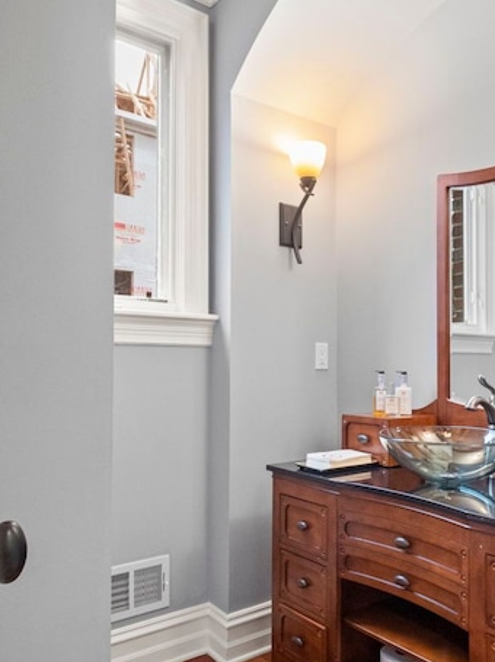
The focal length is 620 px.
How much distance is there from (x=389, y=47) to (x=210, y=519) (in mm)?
2076

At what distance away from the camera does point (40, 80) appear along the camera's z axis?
3.62 ft

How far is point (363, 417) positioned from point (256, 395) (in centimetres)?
54

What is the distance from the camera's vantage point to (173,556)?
101 inches

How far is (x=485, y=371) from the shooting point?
2.07 m

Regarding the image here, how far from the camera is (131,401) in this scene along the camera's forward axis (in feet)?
8.07

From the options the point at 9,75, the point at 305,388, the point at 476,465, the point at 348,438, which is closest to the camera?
the point at 9,75

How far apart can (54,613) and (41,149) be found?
79cm

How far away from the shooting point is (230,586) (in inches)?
97.9

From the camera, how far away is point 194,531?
2609 millimetres

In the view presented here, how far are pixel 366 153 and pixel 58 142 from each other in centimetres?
179

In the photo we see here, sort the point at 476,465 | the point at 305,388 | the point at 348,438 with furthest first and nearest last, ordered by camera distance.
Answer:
the point at 305,388
the point at 348,438
the point at 476,465

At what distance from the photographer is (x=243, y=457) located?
2.54 meters

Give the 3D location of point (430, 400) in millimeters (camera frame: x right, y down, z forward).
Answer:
(695, 262, 2295)

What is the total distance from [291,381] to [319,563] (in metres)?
0.87

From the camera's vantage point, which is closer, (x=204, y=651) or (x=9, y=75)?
(x=9, y=75)

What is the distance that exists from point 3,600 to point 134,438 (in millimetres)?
1392

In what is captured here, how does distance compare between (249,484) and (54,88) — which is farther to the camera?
(249,484)

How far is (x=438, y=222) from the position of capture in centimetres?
226

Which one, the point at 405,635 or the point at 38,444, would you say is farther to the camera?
the point at 405,635

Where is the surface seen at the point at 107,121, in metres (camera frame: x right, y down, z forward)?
(-0.26, -0.39, 1.20)

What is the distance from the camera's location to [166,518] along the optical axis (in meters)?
2.54

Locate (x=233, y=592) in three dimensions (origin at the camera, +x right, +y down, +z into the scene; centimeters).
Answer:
(-4, 102, 250)
